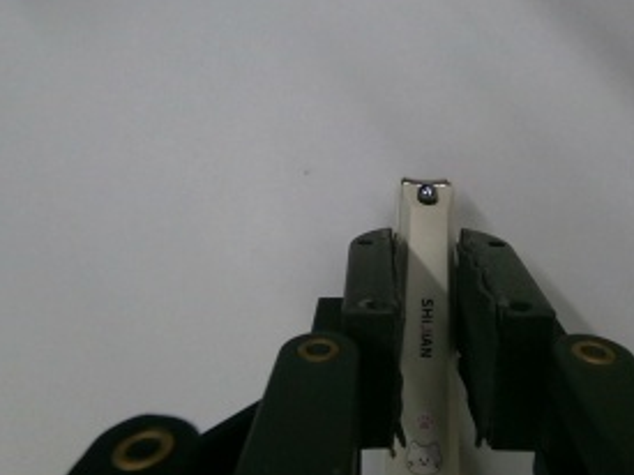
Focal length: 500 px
Along the camera's viewing axis, the cream nail clipper near 429,217 is 8.9 cm out.
Along the camera's viewing axis, point 263,330 is 12.3 cm out.
Along the camera's viewing axis, point 353,134 is 13.5 cm out.
Along the camera's viewing axis, point 448,151 is 12.8 cm out.
Along the camera's viewing axis, point 231,65 is 15.0 cm out.
Along the camera's viewing axis, point 167,296 is 13.1 cm out.
Of the two, point 515,8 and point 21,28, the one nearest the camera is point 515,8.
Point 448,151 and the cream nail clipper near 429,217 are 4.6 cm apart.
